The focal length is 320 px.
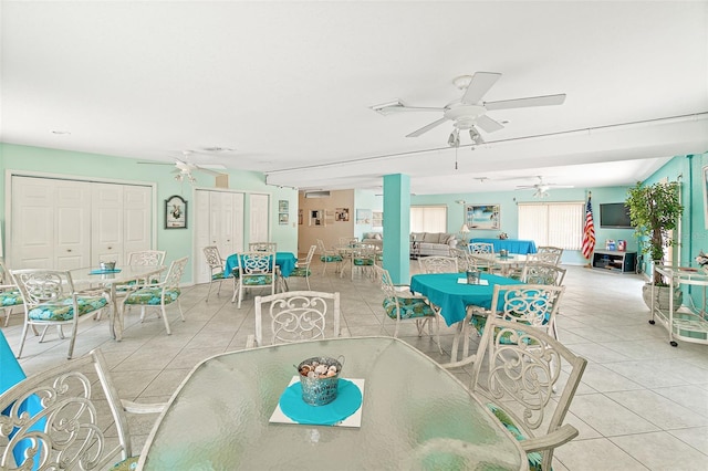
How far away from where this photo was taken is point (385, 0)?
171 cm

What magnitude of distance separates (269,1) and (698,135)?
454cm

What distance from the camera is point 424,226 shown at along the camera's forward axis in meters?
12.7

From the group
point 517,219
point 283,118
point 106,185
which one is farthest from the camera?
point 517,219

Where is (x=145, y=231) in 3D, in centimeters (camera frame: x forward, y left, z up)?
(599, 392, 7)

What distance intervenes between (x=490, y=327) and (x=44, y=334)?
4.65 meters

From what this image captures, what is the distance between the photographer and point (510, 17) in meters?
1.84

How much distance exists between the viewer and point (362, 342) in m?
1.71

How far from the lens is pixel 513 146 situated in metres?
4.58

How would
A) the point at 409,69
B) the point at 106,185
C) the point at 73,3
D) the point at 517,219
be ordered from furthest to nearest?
the point at 517,219 → the point at 106,185 → the point at 409,69 → the point at 73,3

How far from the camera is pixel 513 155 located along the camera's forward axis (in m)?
4.59

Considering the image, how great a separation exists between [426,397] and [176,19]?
2401 millimetres

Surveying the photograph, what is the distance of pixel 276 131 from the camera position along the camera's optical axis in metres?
4.18

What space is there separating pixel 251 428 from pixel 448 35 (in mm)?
2321

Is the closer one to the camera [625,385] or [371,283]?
[625,385]

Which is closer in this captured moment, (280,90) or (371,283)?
(280,90)

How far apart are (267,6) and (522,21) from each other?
148 centimetres

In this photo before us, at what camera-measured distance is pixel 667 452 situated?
1840 mm

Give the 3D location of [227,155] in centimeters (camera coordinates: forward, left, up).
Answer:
(565, 224, 142)

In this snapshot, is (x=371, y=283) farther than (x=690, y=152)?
Yes

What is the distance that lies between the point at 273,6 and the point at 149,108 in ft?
7.62

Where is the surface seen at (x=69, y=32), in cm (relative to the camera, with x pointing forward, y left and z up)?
(201, 180, 128)

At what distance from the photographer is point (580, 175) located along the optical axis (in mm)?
7430
